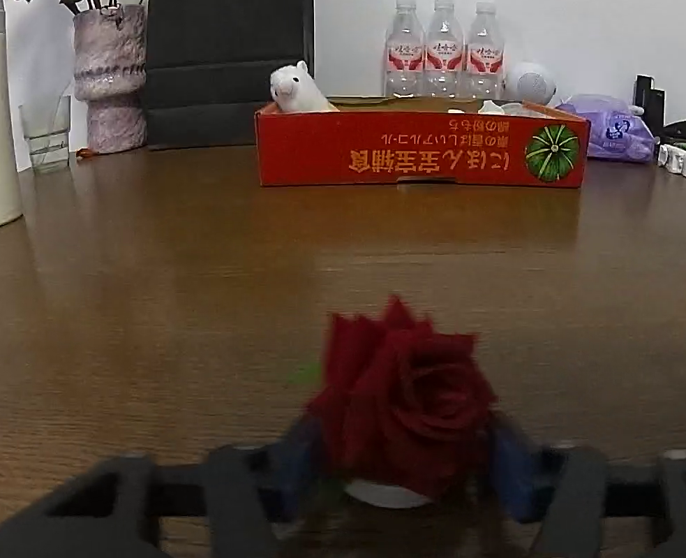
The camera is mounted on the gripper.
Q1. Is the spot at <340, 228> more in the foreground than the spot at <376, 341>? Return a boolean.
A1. false

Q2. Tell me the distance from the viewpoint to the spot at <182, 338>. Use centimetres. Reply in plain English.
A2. Roughly 23 centimeters from the viewpoint.

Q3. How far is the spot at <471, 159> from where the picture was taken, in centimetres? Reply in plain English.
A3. Looks like 47 centimeters.

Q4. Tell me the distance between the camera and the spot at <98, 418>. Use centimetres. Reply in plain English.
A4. Depth: 18 centimeters.

